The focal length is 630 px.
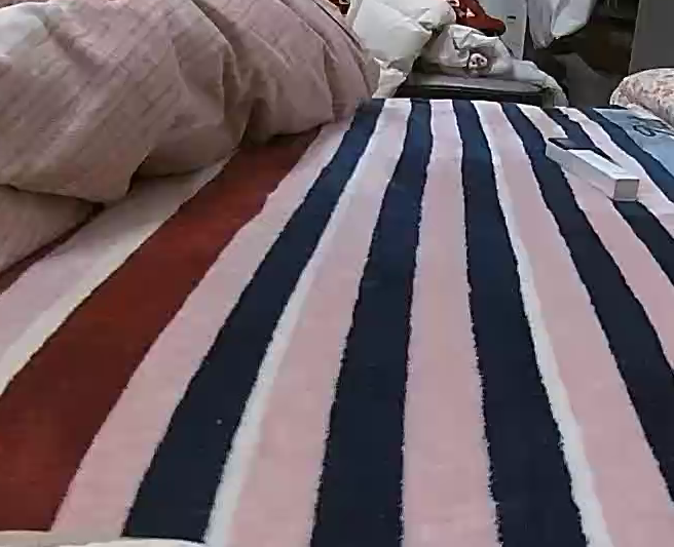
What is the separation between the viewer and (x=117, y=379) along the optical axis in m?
0.307

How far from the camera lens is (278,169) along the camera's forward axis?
64.7 cm

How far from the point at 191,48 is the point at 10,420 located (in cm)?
36.1

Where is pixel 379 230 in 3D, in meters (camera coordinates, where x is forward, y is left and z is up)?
(0.482, -0.031, 0.033)

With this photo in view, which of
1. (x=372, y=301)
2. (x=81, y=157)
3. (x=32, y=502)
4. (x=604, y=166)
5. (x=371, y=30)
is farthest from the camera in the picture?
(x=371, y=30)

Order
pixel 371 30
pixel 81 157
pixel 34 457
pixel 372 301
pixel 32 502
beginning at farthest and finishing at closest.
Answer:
pixel 371 30
pixel 81 157
pixel 372 301
pixel 34 457
pixel 32 502

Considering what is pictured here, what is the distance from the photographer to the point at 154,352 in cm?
32.7

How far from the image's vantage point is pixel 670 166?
0.678 meters

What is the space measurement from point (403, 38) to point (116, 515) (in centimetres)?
158.0

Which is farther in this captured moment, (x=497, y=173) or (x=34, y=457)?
(x=497, y=173)

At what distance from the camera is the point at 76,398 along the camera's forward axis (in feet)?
0.959

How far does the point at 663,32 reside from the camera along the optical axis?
3.510ft

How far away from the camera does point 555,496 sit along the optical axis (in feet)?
0.714

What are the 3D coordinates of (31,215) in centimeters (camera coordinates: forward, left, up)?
(46.3, 24.4, 6.0)

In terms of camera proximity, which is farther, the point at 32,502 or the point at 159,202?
the point at 159,202

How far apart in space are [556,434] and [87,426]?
0.213m

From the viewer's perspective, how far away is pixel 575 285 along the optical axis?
0.387 meters

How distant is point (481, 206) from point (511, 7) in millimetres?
2350

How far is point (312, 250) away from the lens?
17.54 inches

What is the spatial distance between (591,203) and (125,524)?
485 mm

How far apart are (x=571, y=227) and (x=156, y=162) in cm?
37.5

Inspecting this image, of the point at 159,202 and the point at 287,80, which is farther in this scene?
the point at 287,80

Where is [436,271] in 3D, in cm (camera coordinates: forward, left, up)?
(40.9, -6.4, 0.2)
